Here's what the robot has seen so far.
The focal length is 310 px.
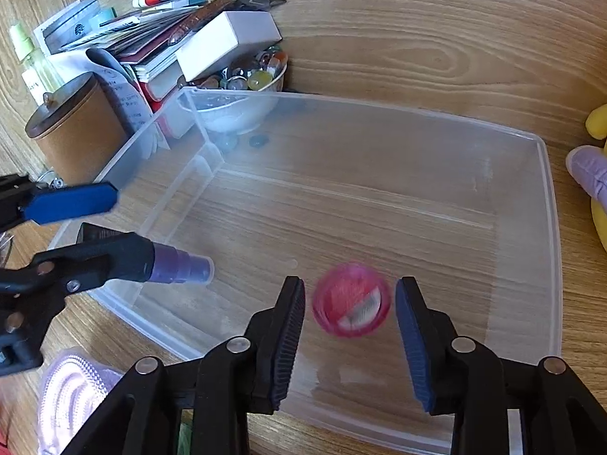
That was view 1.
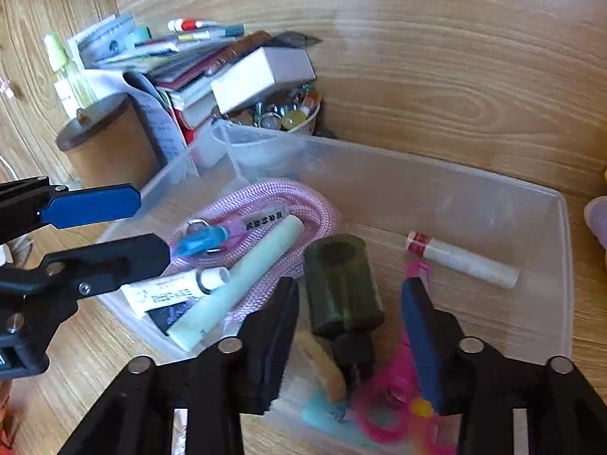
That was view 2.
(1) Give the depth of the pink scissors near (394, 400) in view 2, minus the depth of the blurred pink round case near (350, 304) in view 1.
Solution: -2.6 cm
